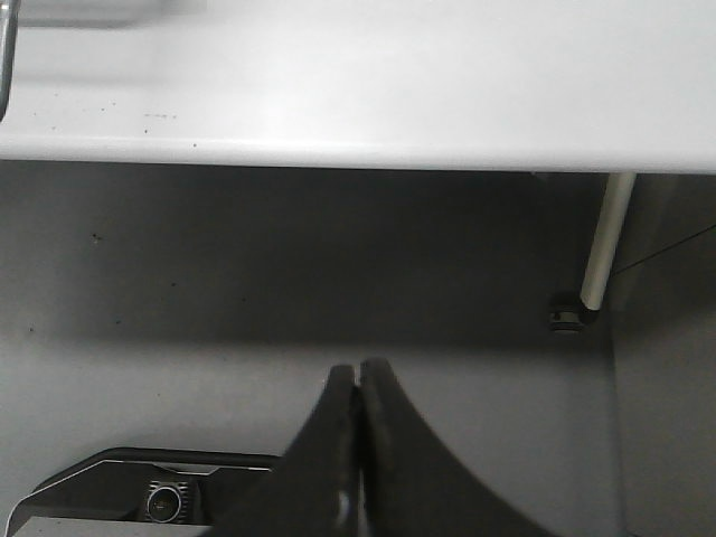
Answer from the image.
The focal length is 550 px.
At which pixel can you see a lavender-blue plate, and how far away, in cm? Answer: Lavender-blue plate not visible
At which pixel can you see the table leg, and how far away, in cm? Answer: x=604, y=239, 90 cm
closer to camera: the spot at pixel x=550, y=442 or the spot at pixel x=702, y=474? Answer: The spot at pixel x=702, y=474
